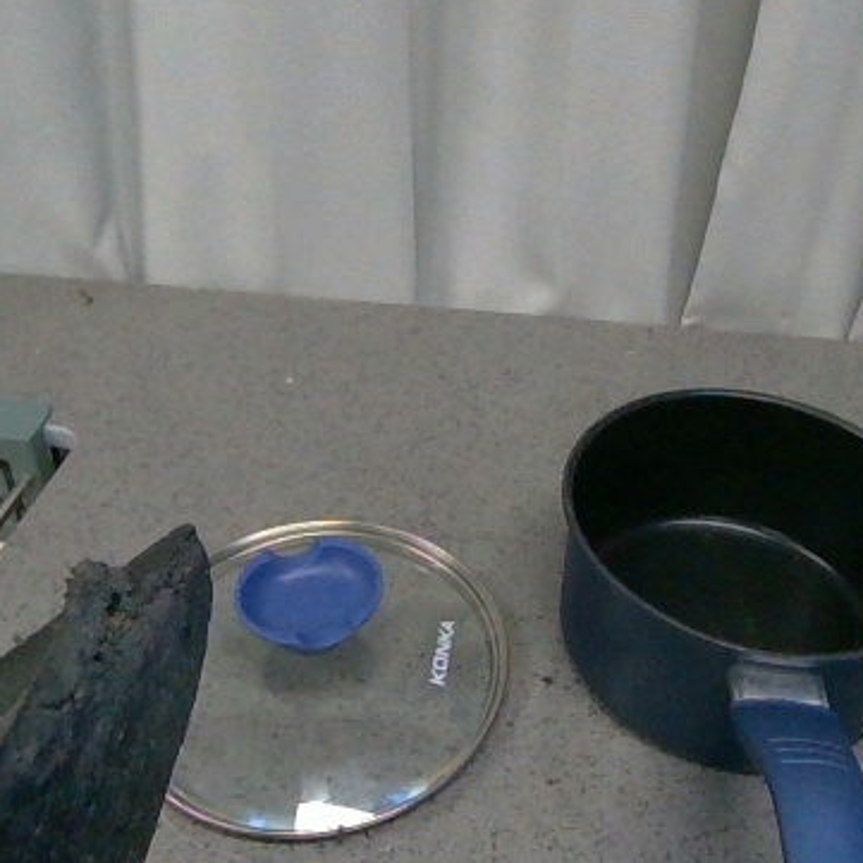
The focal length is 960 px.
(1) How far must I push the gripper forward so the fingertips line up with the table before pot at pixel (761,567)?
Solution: 11.8 in
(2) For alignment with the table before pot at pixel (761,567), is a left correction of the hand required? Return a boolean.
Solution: false
